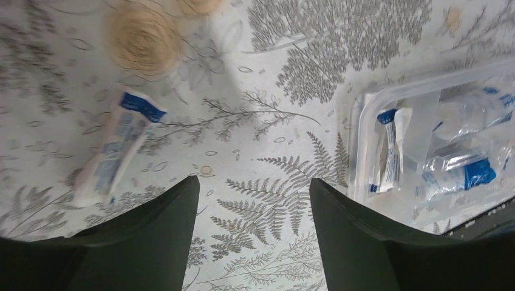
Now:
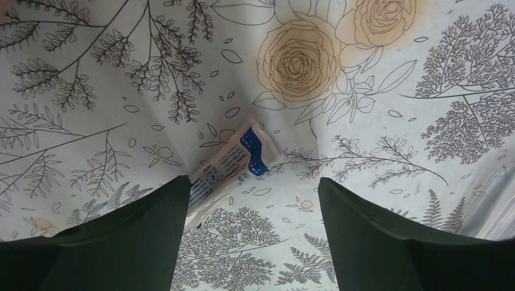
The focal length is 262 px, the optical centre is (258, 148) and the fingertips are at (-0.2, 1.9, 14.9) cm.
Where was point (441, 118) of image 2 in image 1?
[285, 66]
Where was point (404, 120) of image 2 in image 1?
[255, 74]
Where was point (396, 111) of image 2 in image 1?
[245, 67]
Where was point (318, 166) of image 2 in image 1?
[200, 130]
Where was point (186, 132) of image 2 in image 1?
[65, 123]
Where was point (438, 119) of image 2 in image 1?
[282, 67]
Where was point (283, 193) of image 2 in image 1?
[180, 163]
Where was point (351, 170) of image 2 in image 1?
[231, 128]
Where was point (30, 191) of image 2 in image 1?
out of view
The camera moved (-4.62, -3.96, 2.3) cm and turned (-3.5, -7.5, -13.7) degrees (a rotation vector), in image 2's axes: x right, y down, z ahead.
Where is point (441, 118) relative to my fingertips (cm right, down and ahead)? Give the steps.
Match in image 1: (285, 66)
Lens distortion: small
Corrected for the turn = (285, 66) rotated by (3.5, 7.5, 13.7) degrees = (343, 59)
Parallax in x = 343 - 441 = -98 px
Pixels from centre = 343 - 258 = 85 px
Depth = (focal length × move right - pixels from centre × move ahead) / parallax = (262 × (-4.62) - 85 × 2.3) / (-98) = (-1210.44 - 195.5) / (-98) = -1405.94 / (-98) = 14.3 cm
Right of the camera = (x - centre x) × depth / focal length = (441 - 258) × 14.3 / 262 = 10.0 cm
Down from the camera = (y - centre y) × depth / focal length = (118 - 148) × 14.3 / 262 = -1.6 cm
Offset = (right, down, depth) - fingertips = (10.0, -1.6, 14.3) - (-0.2, 1.9, 14.9) = (10.2, -3.5, -0.6) cm
Between the fingers? no
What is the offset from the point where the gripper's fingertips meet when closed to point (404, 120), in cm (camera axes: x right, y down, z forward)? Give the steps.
Match in image 1: (255, 74)
Lens distortion: small
Corrected for the turn = (255, 74) rotated by (3.5, 7.5, 13.7) degrees = (310, 61)
Parallax in x = 310 - 404 = -94 px
Pixels from centre = 310 - 258 = 52 px
Depth = (focal length × move right - pixels from centre × move ahead) / parallax = (262 × (-4.62) - 52 × 2.3) / (-94) = (-1210.44 - 119.6) / (-94) = -1330.04 / (-94) = 14.1 cm
Right of the camera = (x - centre x) × depth / focal length = (404 - 258) × 14.1 / 262 = 7.9 cm
Down from the camera = (y - centre y) × depth / focal length = (120 - 148) × 14.1 / 262 = -1.5 cm
Offset = (right, down, depth) - fingertips = (7.9, -1.5, 14.1) - (-0.2, 1.9, 14.9) = (8.1, -3.4, -0.8) cm
Between the fingers? no
